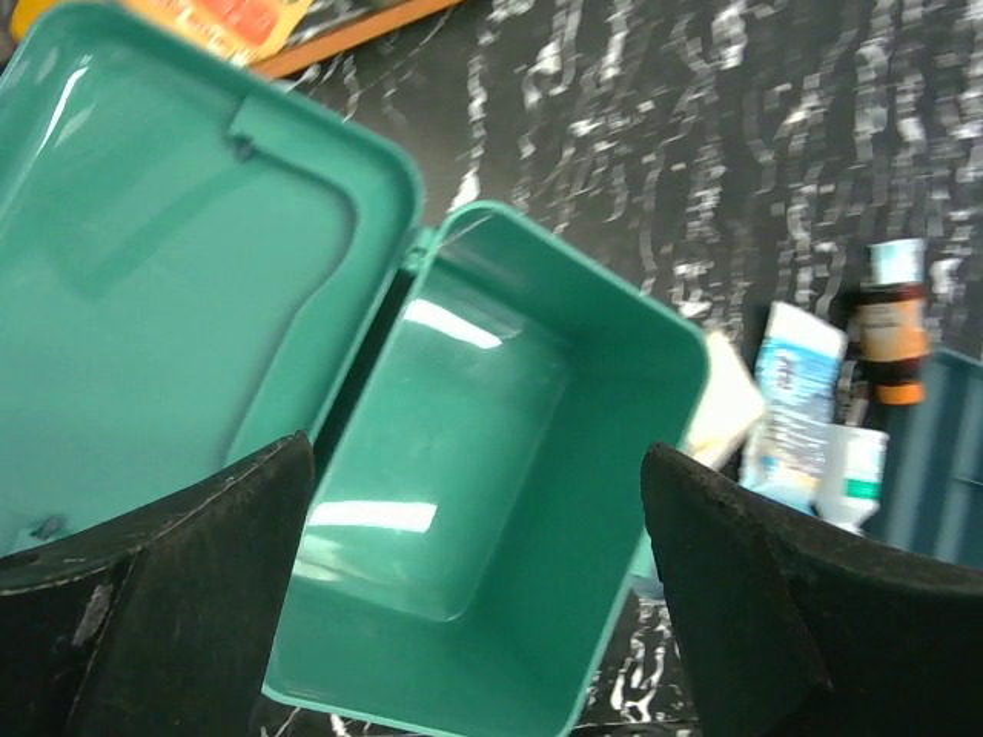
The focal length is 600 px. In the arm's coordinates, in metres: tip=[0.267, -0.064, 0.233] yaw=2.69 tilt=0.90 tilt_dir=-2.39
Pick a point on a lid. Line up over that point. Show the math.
Lid: pixel (206, 234)
Spot straight below the gripper: (366, 405)
Offset right in the image ~ -0.061 m
Offset up in the image ~ 0.073 m
Image right, in the arm's axes = (cos(yaw), sin(yaw)) = (cos(2.69), sin(2.69)) = (-0.900, 0.436)
Image up, in the arm's axes = (-sin(yaw), cos(yaw)) = (-0.436, -0.900)
Move = offset right * image right + offset up * image up = -0.061 * (-0.900, 0.436) + 0.073 * (-0.436, -0.900) = (0.023, -0.092) m
Target = tip + move = (0.267, -0.064) + (0.023, -0.092) = (0.290, -0.156) m
Length of the move = sqrt(0.023**2 + (-0.092)**2) = 0.095 m
Lined up already (within 0.02 m)? 0.095 >= 0.02, so no
